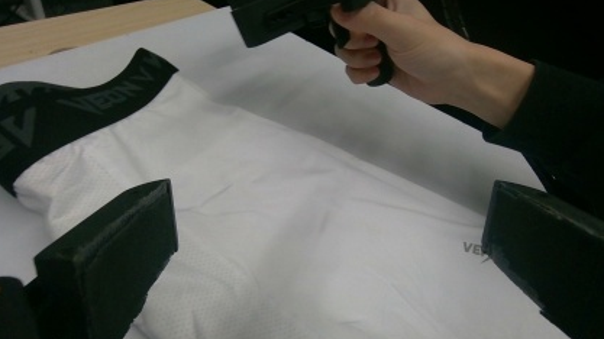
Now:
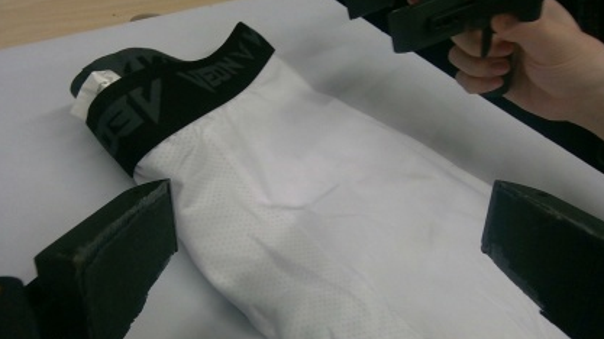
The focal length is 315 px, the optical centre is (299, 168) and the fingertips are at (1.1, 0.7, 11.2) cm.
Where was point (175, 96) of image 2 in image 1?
[52, 121]
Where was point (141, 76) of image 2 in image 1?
[14, 106]
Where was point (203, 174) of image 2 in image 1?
[80, 188]
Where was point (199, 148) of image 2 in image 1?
[74, 165]
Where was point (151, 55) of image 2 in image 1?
[32, 87]
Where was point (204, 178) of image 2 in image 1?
[81, 191]
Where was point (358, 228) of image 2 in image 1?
[246, 222]
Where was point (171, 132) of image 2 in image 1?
[45, 153]
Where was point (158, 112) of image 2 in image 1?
[31, 137]
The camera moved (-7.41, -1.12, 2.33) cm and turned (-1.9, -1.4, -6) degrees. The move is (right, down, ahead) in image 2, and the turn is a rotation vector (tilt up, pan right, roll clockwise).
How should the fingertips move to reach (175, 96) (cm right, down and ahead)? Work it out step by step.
In image 1: (52, 121)
Lens distortion: small
Without the rotation = (52, 121) rotated by (1.9, 1.4, 6) degrees = (69, 86)
Shift in x = 69 - 175 = -106 px
Pixels from centre = 69 - 299 = -230 px
Depth = (focal length × move right - pixels from centre × move ahead) / shift = (315 × (-7.41) - (-230) × 2.33) / (-106) = (-2334.15 - (-535.9)) / (-106) = -1798.25 / (-106) = 17.0 cm
Right of the camera = (x - centre x) × depth / focal length = (175 - 299) × 17.0 / 315 = -6.7 cm
Down from the camera = (y - centre y) × depth / focal length = (96 - 168) × 17.0 / 315 = -3.9 cm
Offset = (right, down, depth) - fingertips = (-6.7, -3.9, 17.0) - (1.1, 0.7, 11.2) = (-7.8, -4.6, 5.8) cm
If I closed now, would that point be between the fingertips? no
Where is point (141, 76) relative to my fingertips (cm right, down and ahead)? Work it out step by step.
In image 1: (14, 106)
Lens distortion: small
Without the rotation = (14, 106) rotated by (1.9, 1.4, 6) degrees = (34, 68)
Shift in x = 34 - 141 = -107 px
Pixels from centre = 34 - 299 = -265 px
Depth = (focal length × move right - pixels from centre × move ahead) / shift = (315 × (-7.41) - (-265) × 2.33) / (-107) = (-2334.15 - (-617.45)) / (-107) = -1716.7 / (-107) = 16.0 cm
Right of the camera = (x - centre x) × depth / focal length = (141 - 299) × 16.0 / 315 = -8.0 cm
Down from the camera = (y - centre y) × depth / focal length = (76 - 168) × 16.0 / 315 = -4.7 cm
Offset = (right, down, depth) - fingertips = (-8.0, -4.7, 16.0) - (1.1, 0.7, 11.2) = (-9.1, -5.4, 4.8) cm
If I closed now, would that point be between the fingertips? no
